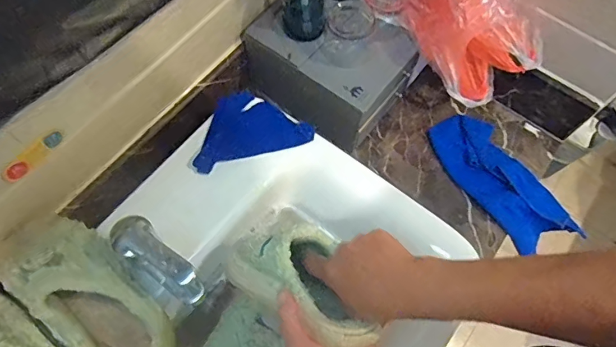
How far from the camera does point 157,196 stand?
1.926ft

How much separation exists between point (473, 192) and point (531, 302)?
1.251 ft

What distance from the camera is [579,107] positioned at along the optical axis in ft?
2.280

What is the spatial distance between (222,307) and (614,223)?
1.255 meters

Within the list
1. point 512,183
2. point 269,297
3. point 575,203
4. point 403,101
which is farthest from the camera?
point 575,203

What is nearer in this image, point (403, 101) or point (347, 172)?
point (347, 172)

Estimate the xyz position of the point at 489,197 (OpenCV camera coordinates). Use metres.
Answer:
(0.283, 0.038, 0.700)

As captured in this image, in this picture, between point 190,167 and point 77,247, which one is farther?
point 190,167

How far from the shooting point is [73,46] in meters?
0.402

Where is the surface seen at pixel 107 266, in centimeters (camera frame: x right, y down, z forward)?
(-22.4, 10.4, 50.3)

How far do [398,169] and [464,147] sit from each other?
4.37 inches

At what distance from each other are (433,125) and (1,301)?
651 mm

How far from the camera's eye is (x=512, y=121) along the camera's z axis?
2.485 ft

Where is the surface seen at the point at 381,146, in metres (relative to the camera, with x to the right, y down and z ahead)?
(0.121, -0.044, 0.746)

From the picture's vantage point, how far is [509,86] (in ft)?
2.429

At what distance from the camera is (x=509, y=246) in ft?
2.237

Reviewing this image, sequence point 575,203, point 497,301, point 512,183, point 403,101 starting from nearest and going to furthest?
1. point 497,301
2. point 512,183
3. point 403,101
4. point 575,203

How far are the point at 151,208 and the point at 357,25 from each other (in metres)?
0.376

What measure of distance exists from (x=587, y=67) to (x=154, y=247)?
2.063 feet

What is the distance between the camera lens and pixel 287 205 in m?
0.660

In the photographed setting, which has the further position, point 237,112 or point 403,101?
point 403,101

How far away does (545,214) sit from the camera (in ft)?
2.253

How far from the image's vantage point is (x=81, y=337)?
478 mm
